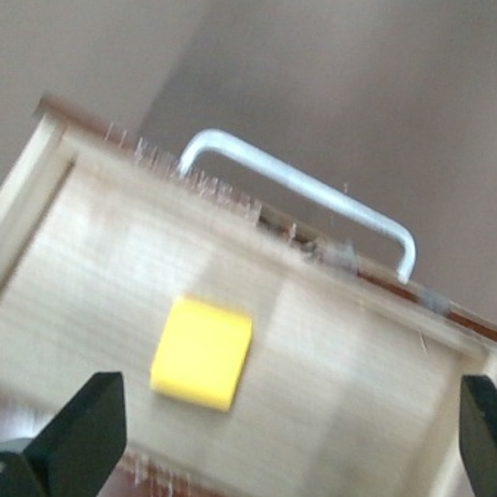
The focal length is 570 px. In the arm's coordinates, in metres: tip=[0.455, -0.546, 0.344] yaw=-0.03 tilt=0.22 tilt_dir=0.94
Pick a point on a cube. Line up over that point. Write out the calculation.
Cube: pixel (202, 353)
Spot straight below the gripper: (273, 316)
Offset right in the image: about -0.043 m
Offset up in the image: about -0.018 m
Image right, in the arm's axes = (cos(yaw), sin(yaw)) = (cos(-0.03), sin(-0.03)) = (1.000, -0.030)
Image up, in the arm's axes = (-sin(yaw), cos(yaw)) = (0.030, 1.000)
Move = offset right * image right + offset up * image up = -0.043 * (1.000, -0.030) + (-0.018) * (0.030, 1.000) = (-0.044, -0.017) m
New position = tip + move = (0.455, -0.546) + (-0.044, -0.017) = (0.411, -0.563) m
Length of the move = sqrt((-0.044)^2 + (-0.017)^2) = 0.047 m
Lined up before the move (within 0.02 m)? 0.047 >= 0.02, so no
